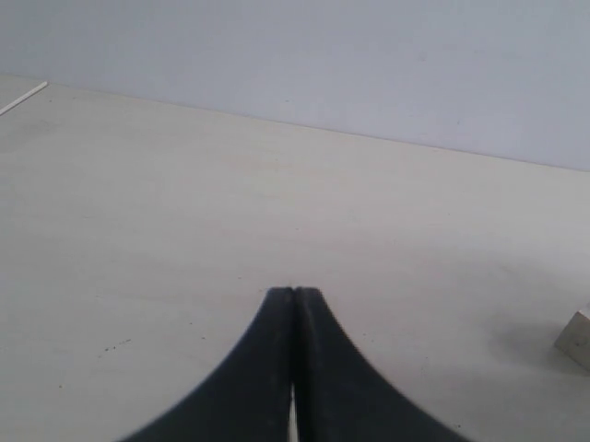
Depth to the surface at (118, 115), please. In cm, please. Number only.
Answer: 61.3
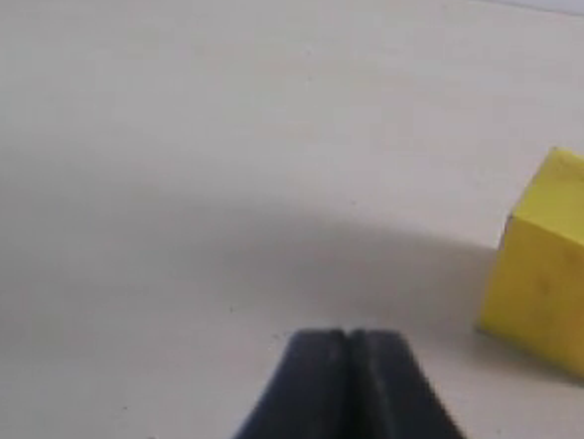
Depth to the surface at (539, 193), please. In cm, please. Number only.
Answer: 37.6
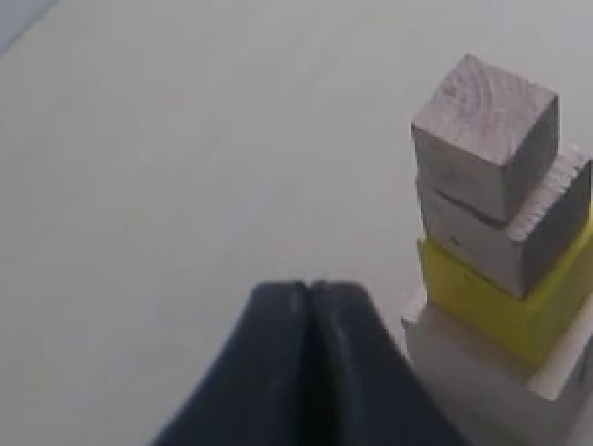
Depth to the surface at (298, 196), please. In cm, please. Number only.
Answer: 62.0
